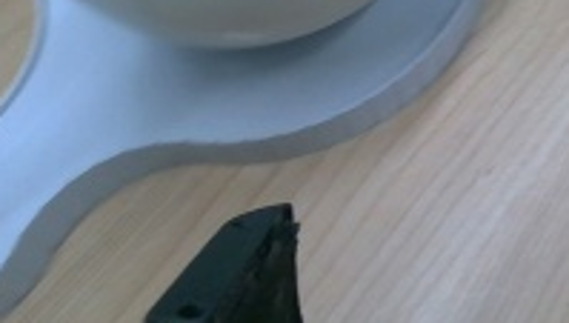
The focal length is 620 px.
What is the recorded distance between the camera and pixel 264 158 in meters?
0.21

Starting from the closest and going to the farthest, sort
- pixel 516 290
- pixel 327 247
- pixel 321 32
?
pixel 516 290
pixel 327 247
pixel 321 32

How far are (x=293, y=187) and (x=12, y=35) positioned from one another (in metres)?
0.14

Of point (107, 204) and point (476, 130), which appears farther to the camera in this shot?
point (107, 204)

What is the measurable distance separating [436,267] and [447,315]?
0.01m

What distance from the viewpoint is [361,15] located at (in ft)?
0.69

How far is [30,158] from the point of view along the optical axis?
0.23 metres

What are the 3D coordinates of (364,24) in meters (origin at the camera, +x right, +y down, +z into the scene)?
(0.027, -0.046, 0.210)

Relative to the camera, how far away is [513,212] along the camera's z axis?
7.07 inches

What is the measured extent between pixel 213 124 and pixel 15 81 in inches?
2.96

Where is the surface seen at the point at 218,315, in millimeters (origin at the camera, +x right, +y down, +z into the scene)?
(-7, 18, 75)

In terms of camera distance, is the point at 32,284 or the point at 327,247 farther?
the point at 32,284

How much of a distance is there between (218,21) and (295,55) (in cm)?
4.8

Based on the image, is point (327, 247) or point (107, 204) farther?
point (107, 204)

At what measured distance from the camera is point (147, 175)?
22.5 centimetres

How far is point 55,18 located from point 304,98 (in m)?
0.10

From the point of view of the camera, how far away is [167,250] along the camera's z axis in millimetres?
210

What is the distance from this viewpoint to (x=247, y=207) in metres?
0.21

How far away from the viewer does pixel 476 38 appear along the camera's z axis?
21.0cm

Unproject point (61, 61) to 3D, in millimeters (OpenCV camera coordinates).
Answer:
(-76, -34, 241)

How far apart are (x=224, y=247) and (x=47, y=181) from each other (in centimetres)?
14.7

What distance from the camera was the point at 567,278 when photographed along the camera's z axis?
16.6 centimetres

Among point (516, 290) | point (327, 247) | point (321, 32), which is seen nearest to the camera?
point (516, 290)
